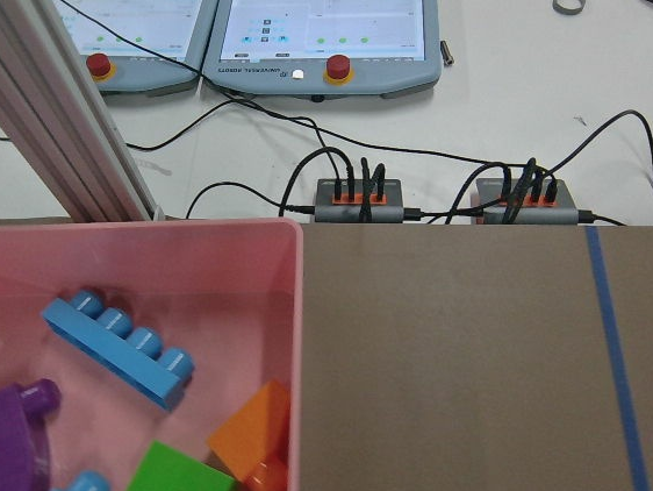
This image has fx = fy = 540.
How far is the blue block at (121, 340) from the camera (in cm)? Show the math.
Actual size ≈ 3.7 cm
Endpoints: (104, 365), (132, 326)
Size in pixels = √((132 - 104)² + (365 - 326)²) = 48 px
Depth = focal length × actual size / size in pixels = 540 × 3.7 / 48 = 41.6 cm
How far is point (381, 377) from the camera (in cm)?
40.9
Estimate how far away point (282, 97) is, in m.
0.691
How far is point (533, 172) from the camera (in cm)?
51.0
